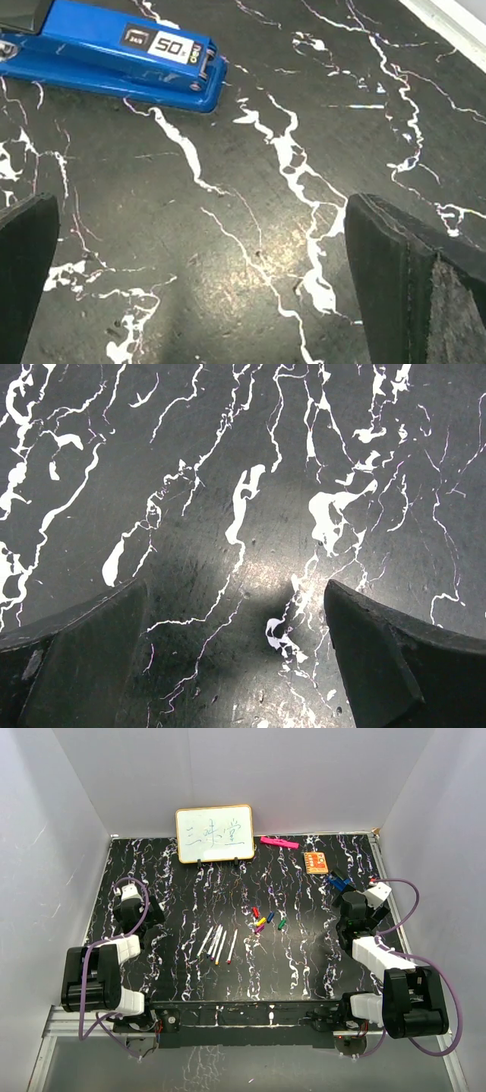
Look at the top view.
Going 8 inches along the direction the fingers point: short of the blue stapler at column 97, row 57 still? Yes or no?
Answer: No.
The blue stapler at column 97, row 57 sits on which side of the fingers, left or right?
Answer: Left.
